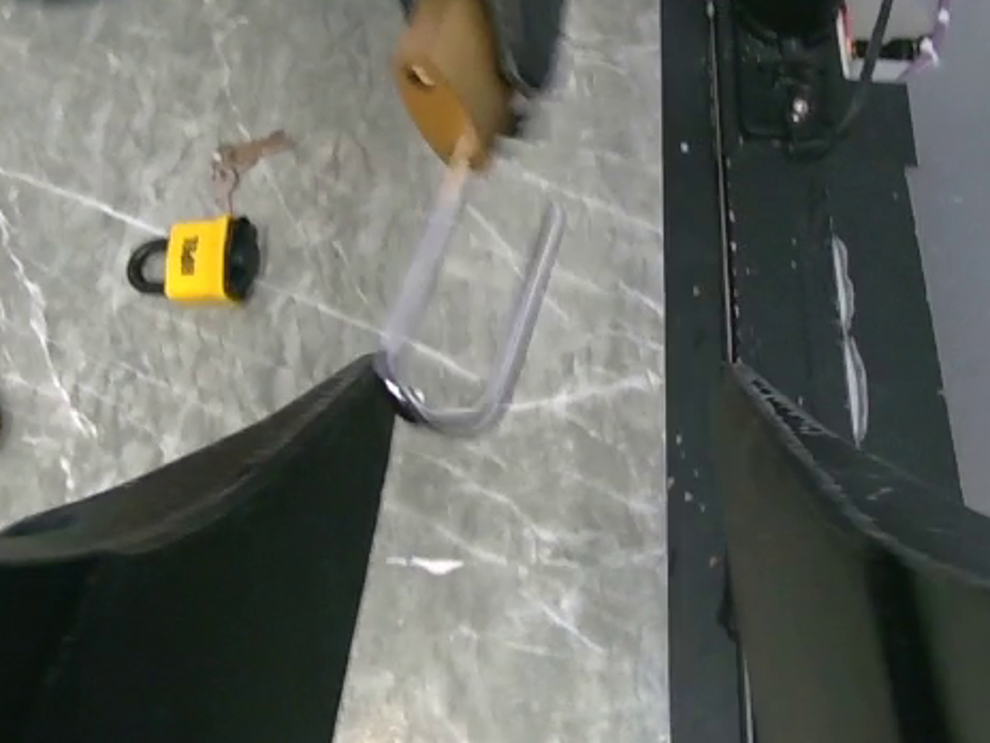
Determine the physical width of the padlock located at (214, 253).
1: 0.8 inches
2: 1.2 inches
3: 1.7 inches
3

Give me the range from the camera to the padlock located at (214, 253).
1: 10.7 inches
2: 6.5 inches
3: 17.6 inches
3

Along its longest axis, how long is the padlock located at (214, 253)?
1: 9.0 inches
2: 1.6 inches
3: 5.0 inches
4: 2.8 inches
4

